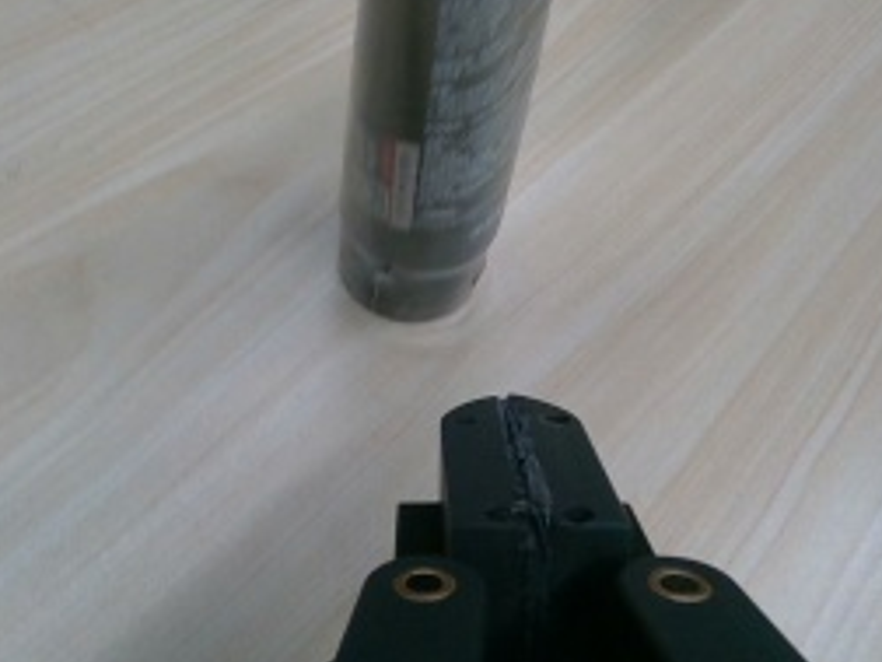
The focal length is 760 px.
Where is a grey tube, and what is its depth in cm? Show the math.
Position in the image: (439, 148)
Opposite edges: (344, 143), (514, 159)
Size in the image = sqrt((514 - 344)**2 + (159 - 143)**2) = 171 px
Actual size ~ 3.6 cm
Depth = focal length * actual size / size in the image = 760 * 3.6 / 171 = 16.0 cm
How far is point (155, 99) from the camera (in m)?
0.22
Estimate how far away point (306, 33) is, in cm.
23.7
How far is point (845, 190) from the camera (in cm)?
24.2
